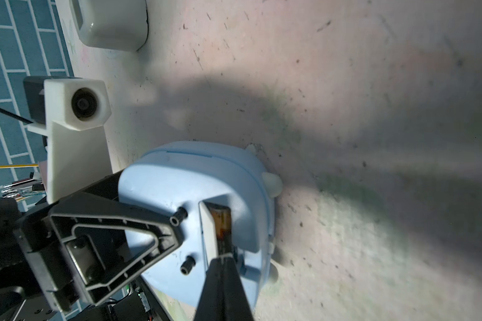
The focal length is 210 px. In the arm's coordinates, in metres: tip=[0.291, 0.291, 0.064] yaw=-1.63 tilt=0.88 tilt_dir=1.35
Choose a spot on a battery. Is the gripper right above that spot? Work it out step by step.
Battery: at (225, 228)
Going straight down, the gripper lands at: (243, 248)
Error right in the image ~ -0.007 m
Error up in the image ~ 0.012 m
Image right, in the arm's axes = (cos(yaw), sin(yaw)) = (cos(-1.63), sin(-1.63)) = (-0.059, -0.998)
Image up, in the arm's axes = (-sin(yaw), cos(yaw)) = (0.998, -0.059)
Move = error right * image right + error up * image up = -0.007 * (-0.059, -0.998) + 0.012 * (0.998, -0.059) = (0.012, 0.006) m
Target = tip + move = (0.291, 0.291) + (0.012, 0.006) = (0.303, 0.297) m
Length of the move = sqrt(0.012**2 + 0.006**2) = 0.013 m
Lined up (within 0.02 m)? 0.013 < 0.02, so yes
